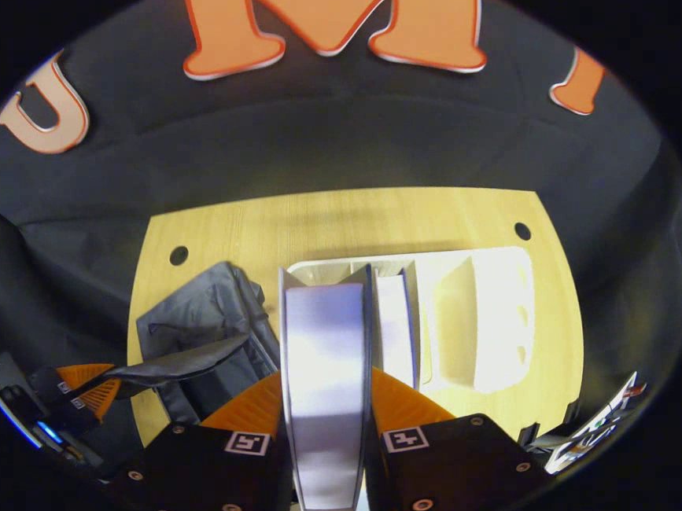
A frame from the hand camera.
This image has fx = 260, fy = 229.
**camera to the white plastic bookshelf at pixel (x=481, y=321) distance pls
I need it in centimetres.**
Relative to the camera, the white plastic bookshelf at pixel (x=481, y=321) sits at a depth of 28.9 cm.

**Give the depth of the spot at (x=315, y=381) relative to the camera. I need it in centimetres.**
From the look of it, the spot at (x=315, y=381) is 9.8 cm from the camera.

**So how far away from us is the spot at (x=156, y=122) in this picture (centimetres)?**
The distance from the camera to the spot at (x=156, y=122) is 21.7 cm.

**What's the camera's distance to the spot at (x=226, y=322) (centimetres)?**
From the viewpoint of this photo, the spot at (x=226, y=322) is 40.9 cm away.

